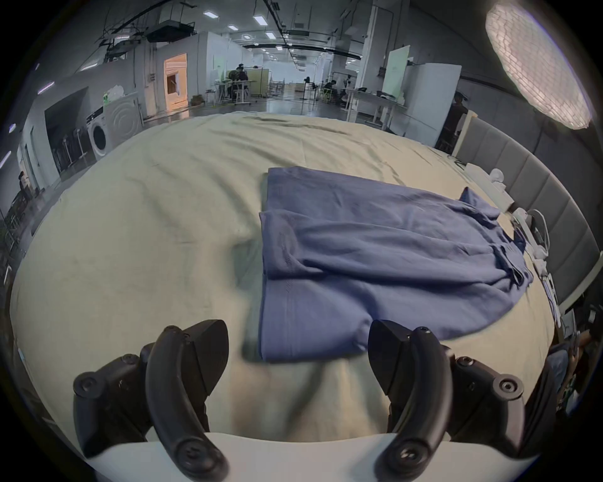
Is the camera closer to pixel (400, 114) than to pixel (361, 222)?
No.

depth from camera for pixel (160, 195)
I'd say 20.5 cm.

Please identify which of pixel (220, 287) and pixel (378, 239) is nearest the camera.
Looks like pixel (220, 287).

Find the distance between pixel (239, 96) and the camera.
About 391.8 cm from the camera.

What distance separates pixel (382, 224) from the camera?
That's 20.7 cm.

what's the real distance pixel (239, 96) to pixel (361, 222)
598.6 cm

